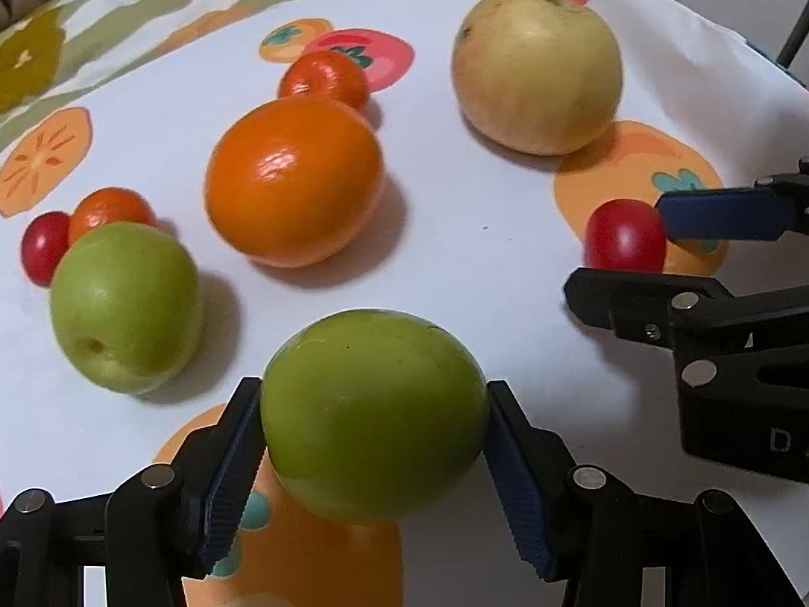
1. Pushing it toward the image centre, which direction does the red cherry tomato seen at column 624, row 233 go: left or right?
left
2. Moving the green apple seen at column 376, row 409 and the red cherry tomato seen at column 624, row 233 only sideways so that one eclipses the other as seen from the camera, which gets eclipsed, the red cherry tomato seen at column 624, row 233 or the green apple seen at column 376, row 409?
the red cherry tomato
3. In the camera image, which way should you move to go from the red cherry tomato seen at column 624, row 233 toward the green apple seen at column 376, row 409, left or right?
left
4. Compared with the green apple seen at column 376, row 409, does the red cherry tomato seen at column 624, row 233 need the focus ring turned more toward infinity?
yes
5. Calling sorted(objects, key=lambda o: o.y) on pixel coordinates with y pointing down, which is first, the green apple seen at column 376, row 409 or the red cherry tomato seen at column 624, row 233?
the red cherry tomato
